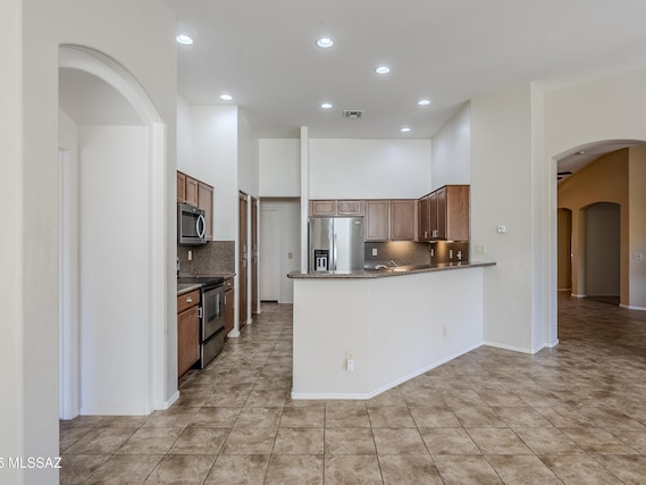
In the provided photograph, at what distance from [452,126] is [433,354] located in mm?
3663

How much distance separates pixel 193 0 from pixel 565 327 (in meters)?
6.54

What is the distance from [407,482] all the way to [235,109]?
4.80 meters

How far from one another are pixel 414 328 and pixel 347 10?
2949 mm

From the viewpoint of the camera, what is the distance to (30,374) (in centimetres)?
157

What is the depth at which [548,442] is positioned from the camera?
2.39m

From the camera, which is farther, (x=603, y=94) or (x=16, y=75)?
(x=603, y=94)

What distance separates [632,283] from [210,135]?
8630 millimetres

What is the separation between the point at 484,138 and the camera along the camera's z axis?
478cm

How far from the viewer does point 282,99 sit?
492 cm

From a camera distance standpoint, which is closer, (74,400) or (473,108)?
(74,400)

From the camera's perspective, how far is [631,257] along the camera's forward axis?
291 inches

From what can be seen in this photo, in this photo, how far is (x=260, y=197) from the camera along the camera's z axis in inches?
271

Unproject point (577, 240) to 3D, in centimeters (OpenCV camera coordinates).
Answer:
(653, -6, 922)

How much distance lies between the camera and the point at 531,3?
290cm

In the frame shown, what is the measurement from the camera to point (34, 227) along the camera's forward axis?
160cm

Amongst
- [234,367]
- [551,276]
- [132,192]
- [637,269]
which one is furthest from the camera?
[637,269]

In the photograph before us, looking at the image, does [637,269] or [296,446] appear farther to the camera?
[637,269]

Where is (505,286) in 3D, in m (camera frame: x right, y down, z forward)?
(2.33, 0.56, 4.57)

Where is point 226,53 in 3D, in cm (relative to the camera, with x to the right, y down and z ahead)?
(-99, -193, 371)

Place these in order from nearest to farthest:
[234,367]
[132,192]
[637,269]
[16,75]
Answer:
[16,75], [132,192], [234,367], [637,269]

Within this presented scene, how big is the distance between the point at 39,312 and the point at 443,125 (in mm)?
5997

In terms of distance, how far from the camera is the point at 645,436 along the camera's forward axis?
96.5 inches
